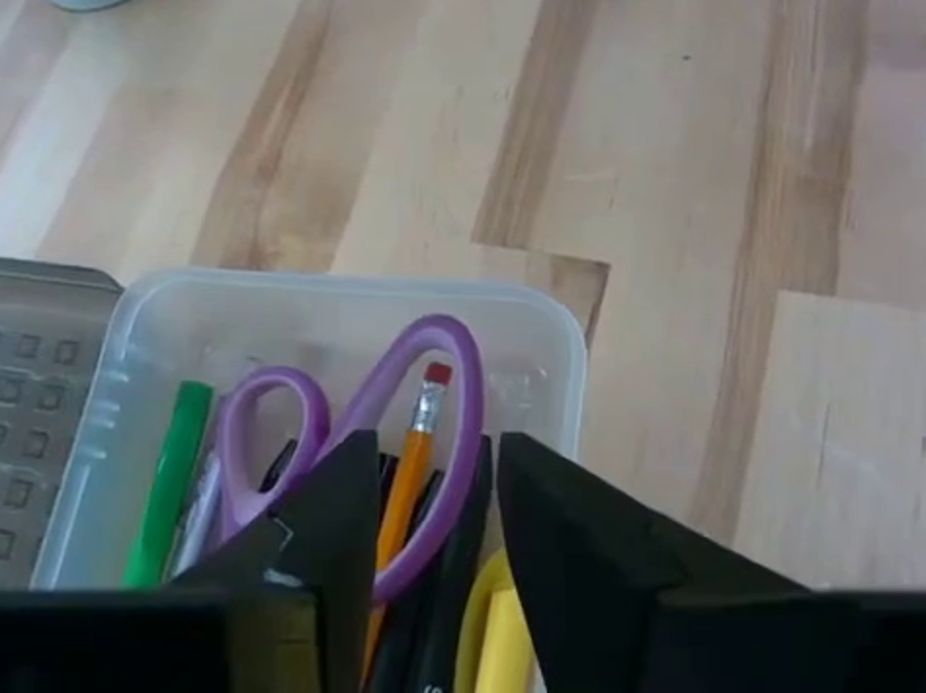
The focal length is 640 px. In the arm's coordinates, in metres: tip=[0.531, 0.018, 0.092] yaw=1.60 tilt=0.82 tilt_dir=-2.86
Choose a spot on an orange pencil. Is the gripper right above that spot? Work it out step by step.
Orange pencil: pixel (417, 451)
Where the gripper would land: (484, 520)
Gap right in the picture ≈ -0.016 m
Gap up in the picture ≈ 0.017 m
Picture right, in the arm's axes = (cos(yaw), sin(yaw)) = (cos(1.60), sin(1.60)) = (-0.029, 1.000)
Picture up, in the arm's axes = (-sin(yaw), cos(yaw)) = (-1.000, -0.029)
Move = gap right × picture right + gap up × picture up = -0.016 × (-0.029, 1.000) + 0.017 × (-1.000, -0.029) = (-0.017, -0.016) m
New position = tip + move = (0.531, 0.018) + (-0.017, -0.016) = (0.514, 0.002) m
Length of the move = √((-0.017)² + (-0.016)²) = 0.023 m
Lined up (within 0.02 m)? 0.023 ≥ 0.02, so no
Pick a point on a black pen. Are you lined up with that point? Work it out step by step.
Black pen: pixel (456, 565)
Where the gripper would land: (484, 520)
Gap right in the picture ≈ -0.008 m
Gap up in the picture ≈ -0.012 m
Picture right, in the arm's axes = (cos(yaw), sin(yaw)) = (cos(1.60), sin(1.60)) = (-0.029, 1.000)
Picture up, in the arm's axes = (-sin(yaw), cos(yaw)) = (-1.000, -0.029)
Move = gap right × picture right + gap up × picture up = -0.008 × (-0.029, 1.000) + (-0.012) × (-1.000, -0.029) = (0.012, -0.008) m
New position = tip + move = (0.531, 0.018) + (0.012, -0.008) = (0.543, 0.010) m
Length of the move = √(0.012² + (-0.008)²) = 0.014 m
Lined up (within 0.02 m)? 0.014 < 0.02, so yes
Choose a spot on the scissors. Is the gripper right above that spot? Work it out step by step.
Scissors: pixel (434, 332)
Where the gripper would land: (484, 520)
Gap right in the picture ≈ -0.009 m
Gap up in the picture ≈ 0.047 m
Picture right, in the arm's axes = (cos(yaw), sin(yaw)) = (cos(1.60), sin(1.60)) = (-0.029, 1.000)
Picture up, in the arm's axes = (-sin(yaw), cos(yaw)) = (-1.000, -0.029)
Move = gap right × picture right + gap up × picture up = -0.009 × (-0.029, 1.000) + 0.047 × (-1.000, -0.029) = (-0.047, -0.010) m
New position = tip + move = (0.531, 0.018) + (-0.047, -0.010) = (0.484, 0.008) m
Length of the move = √((-0.047)² + (-0.010)²) = 0.048 m
Lined up (within 0.02 m)? 0.048 ≥ 0.02, so no
